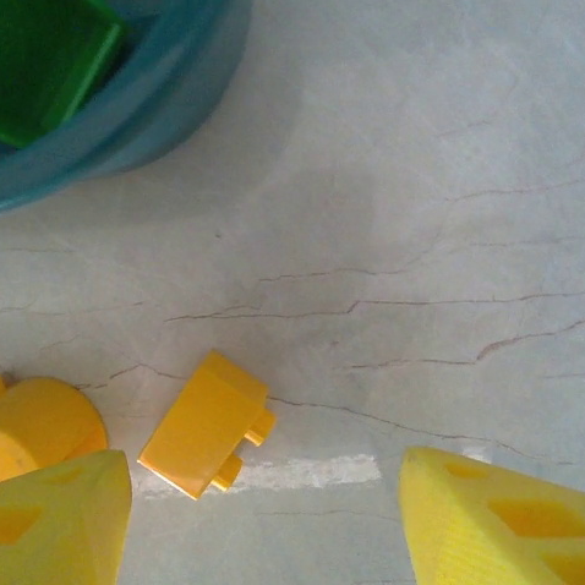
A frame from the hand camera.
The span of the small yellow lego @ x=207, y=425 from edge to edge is 0.019 m.
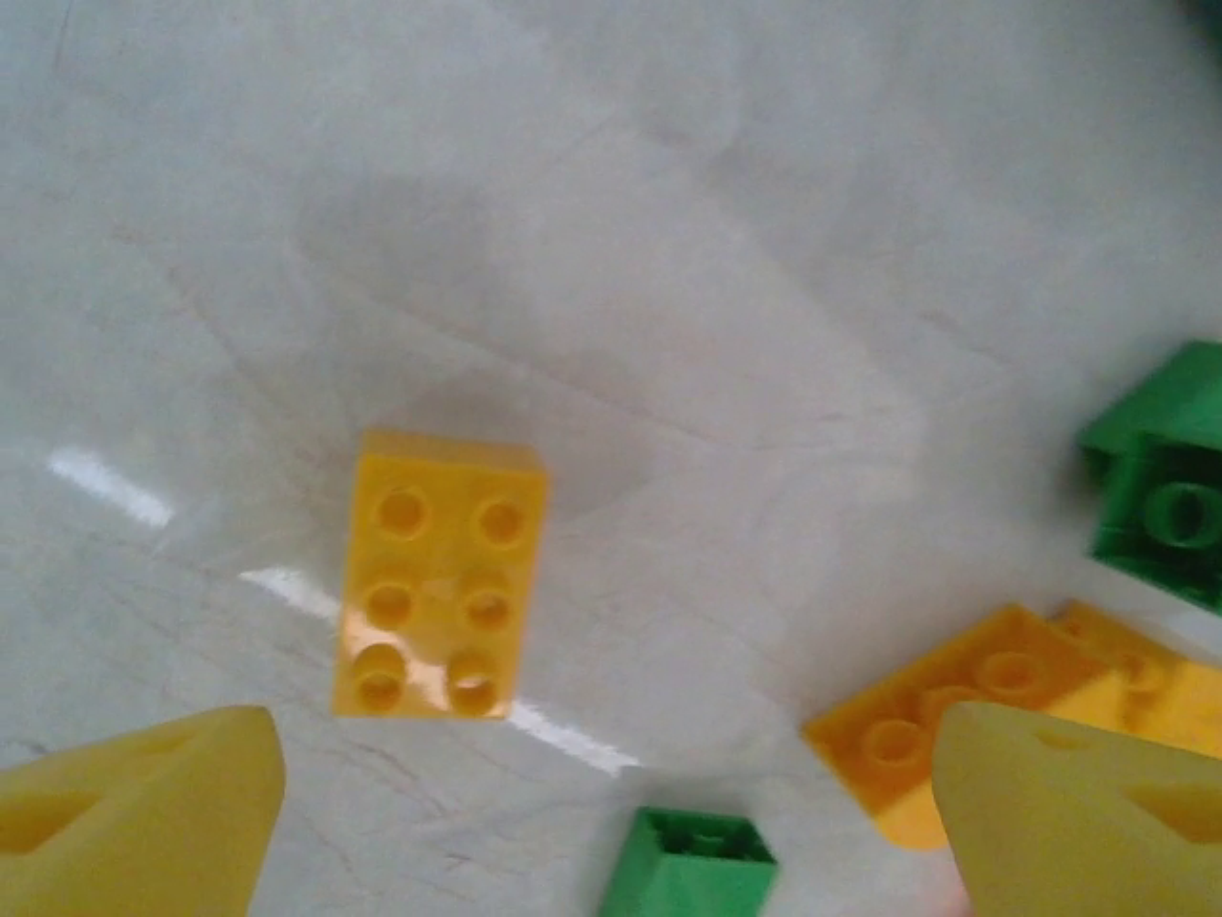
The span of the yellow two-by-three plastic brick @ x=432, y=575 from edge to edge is 0.031 m.
